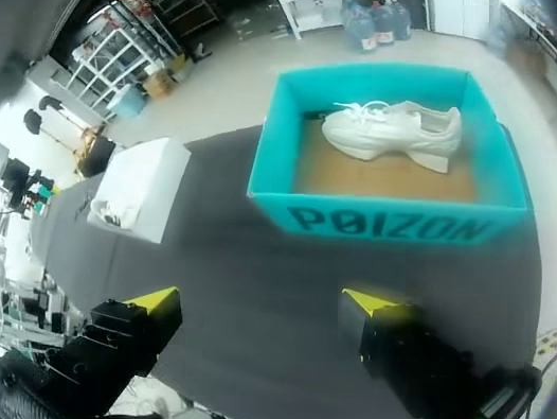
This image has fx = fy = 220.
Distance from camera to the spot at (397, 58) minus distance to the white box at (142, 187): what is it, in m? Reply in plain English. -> The spot at (397, 58) is 0.937 m farther back.
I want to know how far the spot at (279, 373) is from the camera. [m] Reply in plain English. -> Estimated at 0.326 m.
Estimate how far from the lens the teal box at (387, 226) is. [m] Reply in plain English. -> Approximately 0.300 m.
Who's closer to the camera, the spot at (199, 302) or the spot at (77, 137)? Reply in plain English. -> That's the spot at (199, 302).
